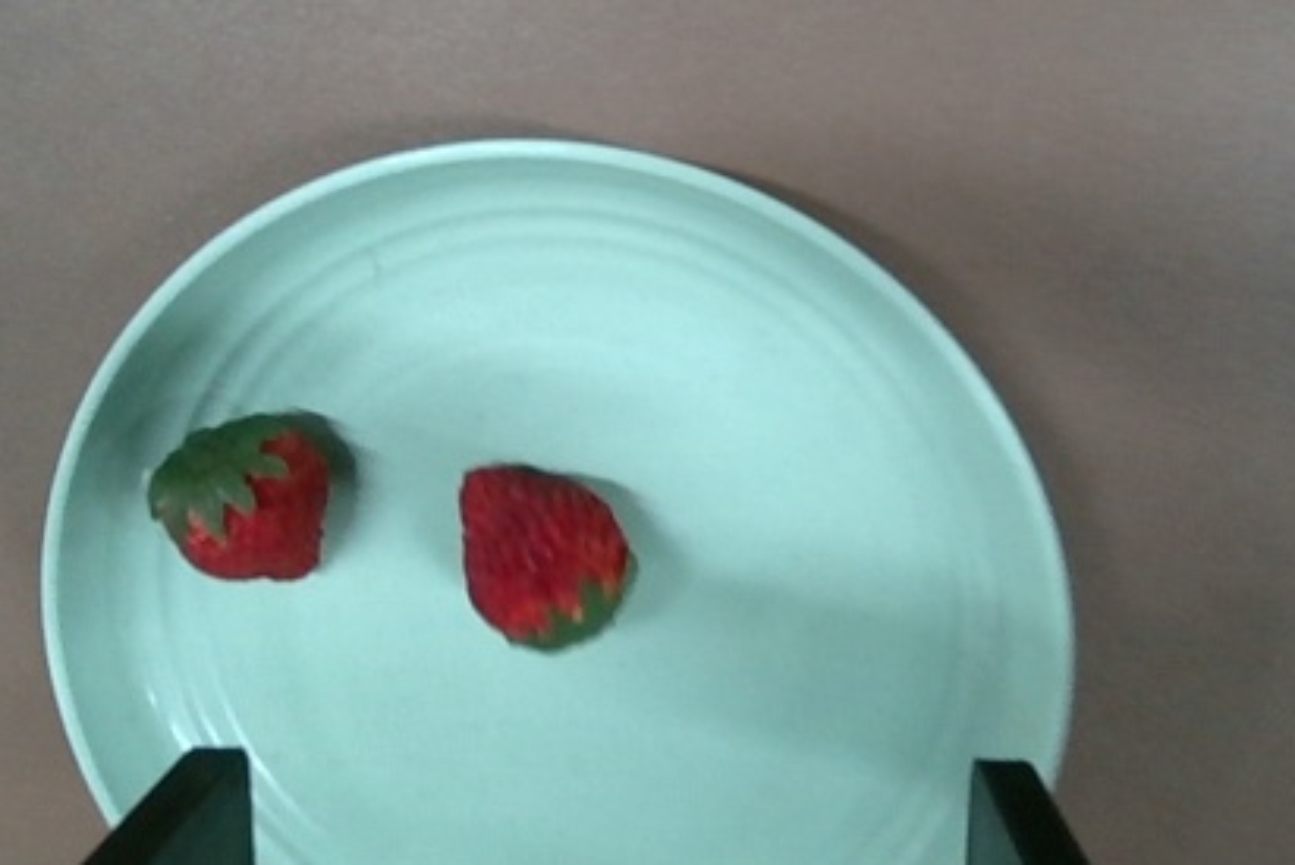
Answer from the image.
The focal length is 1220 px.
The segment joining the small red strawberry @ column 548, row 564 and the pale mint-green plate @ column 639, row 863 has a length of 3.3 inches.
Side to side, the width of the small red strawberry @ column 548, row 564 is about 1.2 inches.
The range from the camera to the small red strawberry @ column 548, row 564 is 8.8 inches.
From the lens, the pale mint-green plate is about 10.4 inches away.
